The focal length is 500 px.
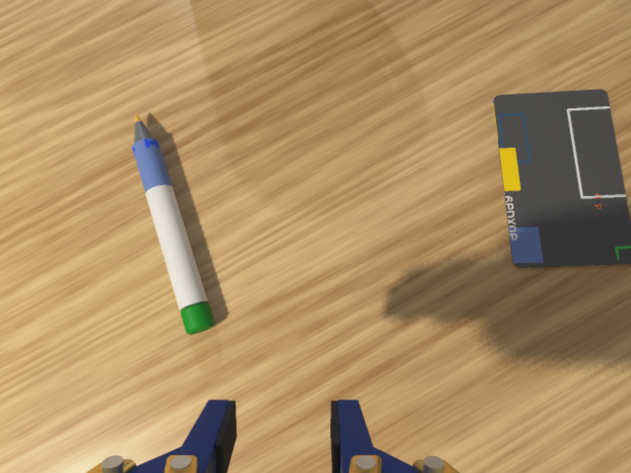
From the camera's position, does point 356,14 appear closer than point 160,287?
No

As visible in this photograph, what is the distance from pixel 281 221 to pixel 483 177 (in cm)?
9.8

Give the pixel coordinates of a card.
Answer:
[562, 179]

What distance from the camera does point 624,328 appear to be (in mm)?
218

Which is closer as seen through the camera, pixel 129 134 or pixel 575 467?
pixel 575 467

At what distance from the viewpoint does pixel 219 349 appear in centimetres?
22.8

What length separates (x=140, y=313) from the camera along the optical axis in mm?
234

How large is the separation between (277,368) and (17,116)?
0.189m

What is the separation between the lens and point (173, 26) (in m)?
0.270

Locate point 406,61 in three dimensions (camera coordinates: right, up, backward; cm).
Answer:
(4.6, 8.9, -25.5)

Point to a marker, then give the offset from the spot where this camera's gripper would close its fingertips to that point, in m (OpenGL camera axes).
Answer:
(172, 232), offset (-0.056, 0.054, -0.084)

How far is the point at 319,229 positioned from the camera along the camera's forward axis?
0.780 feet

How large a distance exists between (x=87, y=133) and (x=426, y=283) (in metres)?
0.186

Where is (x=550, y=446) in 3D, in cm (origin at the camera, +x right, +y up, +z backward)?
(9.8, -8.7, -20.9)

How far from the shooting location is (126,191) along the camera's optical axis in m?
0.249

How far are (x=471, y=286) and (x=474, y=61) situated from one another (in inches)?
4.47

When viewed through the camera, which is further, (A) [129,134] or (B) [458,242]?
(A) [129,134]

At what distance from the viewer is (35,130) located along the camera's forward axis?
0.855ft

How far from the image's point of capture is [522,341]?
22.0cm
